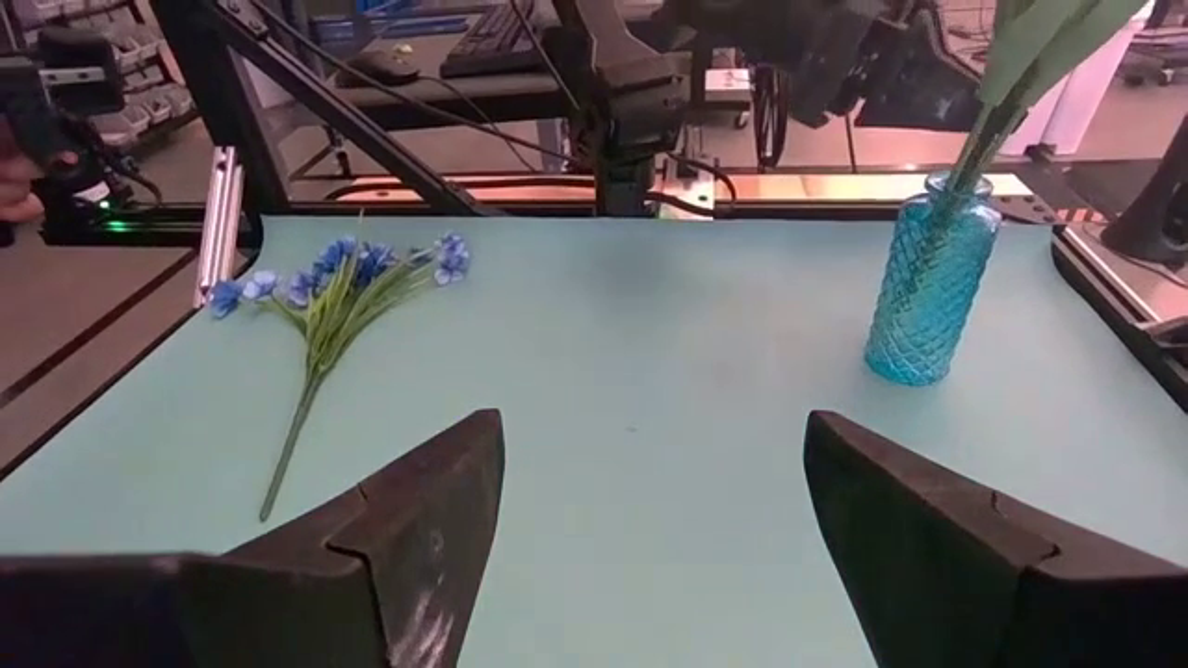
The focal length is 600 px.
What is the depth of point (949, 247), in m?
0.350
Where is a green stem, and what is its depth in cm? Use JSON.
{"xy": [316, 377], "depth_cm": 43.9}
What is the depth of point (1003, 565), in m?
0.060
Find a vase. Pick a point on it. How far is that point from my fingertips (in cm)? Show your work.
Where the fingertips would meet: at (660, 439), depth ~ 10.9 cm
Vase: at (947, 223), depth ~ 34.5 cm
Forward = object depth - fingertip depth = 34.5 - 10.9 = 23.6 cm
Right of the fingertips ~ 18.9 cm
Down from the fingertips ~ -8.4 cm
Total distance = sqrt(forward**2 + right**2 + down**2) = sqrt(23.6**2 + 18.9**2 + (-8.4)**2) = 31.4 cm
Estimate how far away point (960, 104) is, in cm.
31.7
